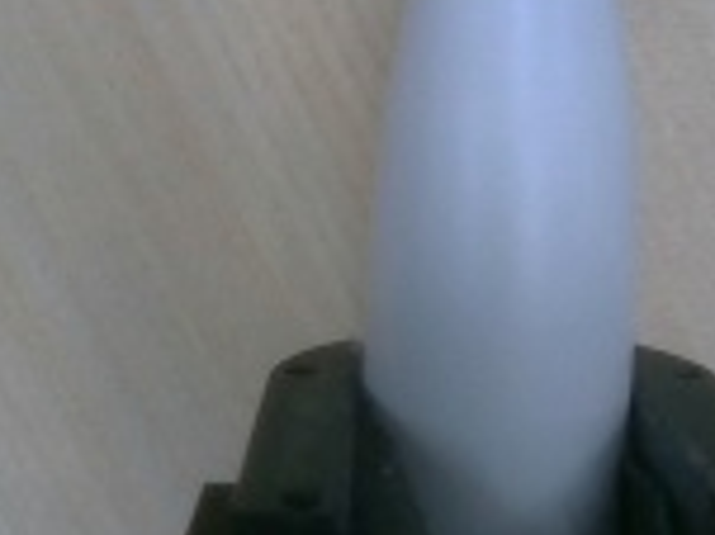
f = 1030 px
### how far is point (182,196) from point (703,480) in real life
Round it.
About 0.07 metres.

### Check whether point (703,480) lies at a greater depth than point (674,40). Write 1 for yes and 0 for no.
0

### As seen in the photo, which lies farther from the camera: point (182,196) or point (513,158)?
Point (182,196).

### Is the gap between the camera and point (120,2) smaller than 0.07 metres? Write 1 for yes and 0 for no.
0

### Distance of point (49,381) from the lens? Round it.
About 0.12 metres.

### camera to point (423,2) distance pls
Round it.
About 0.09 metres.

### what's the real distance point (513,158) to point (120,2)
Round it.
About 0.05 metres.

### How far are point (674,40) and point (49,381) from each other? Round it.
About 0.08 metres.

